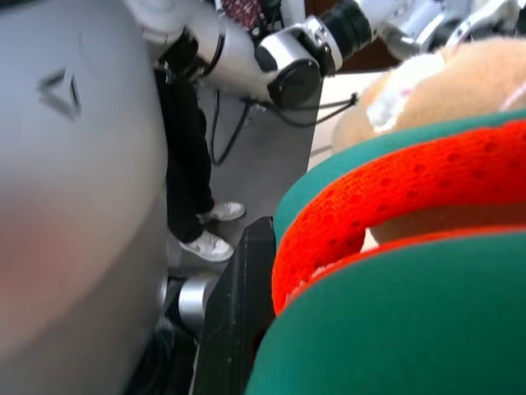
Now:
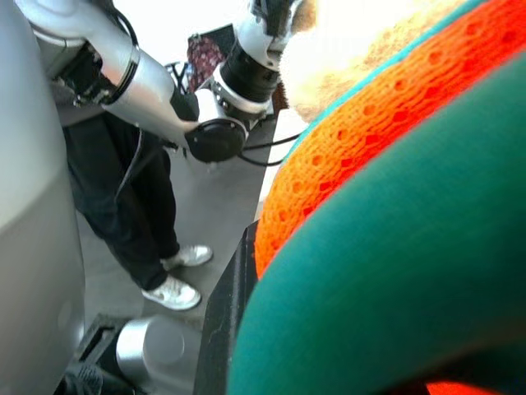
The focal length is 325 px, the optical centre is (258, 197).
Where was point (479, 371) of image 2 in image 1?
out of view
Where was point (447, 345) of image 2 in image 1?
out of view
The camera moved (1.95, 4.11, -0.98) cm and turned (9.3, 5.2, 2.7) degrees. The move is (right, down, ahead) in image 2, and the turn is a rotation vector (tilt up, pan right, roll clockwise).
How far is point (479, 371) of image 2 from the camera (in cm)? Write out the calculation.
In image 1: out of view, so can't triangulate
Depth: about 6.0 cm
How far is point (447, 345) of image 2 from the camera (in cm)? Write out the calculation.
In image 1: out of view, so can't triangulate
Depth: about 5.8 cm
